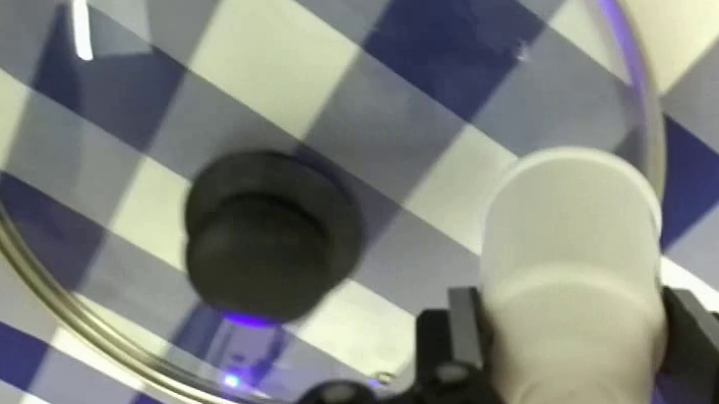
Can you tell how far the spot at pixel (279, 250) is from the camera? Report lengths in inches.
9.2 in
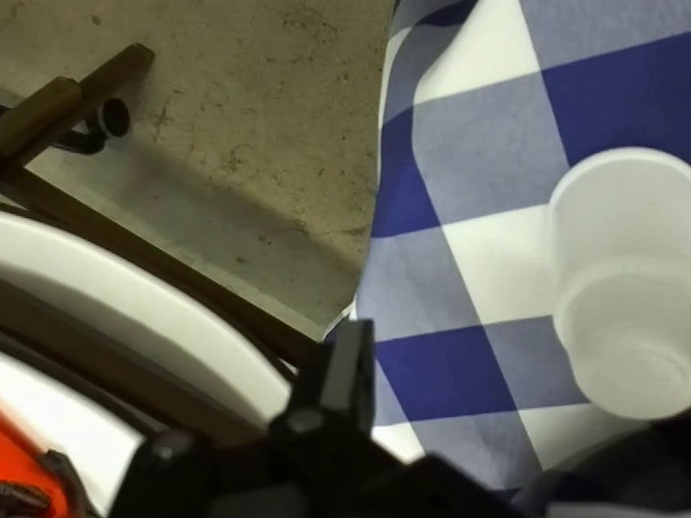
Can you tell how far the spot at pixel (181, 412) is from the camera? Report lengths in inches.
32.5 in
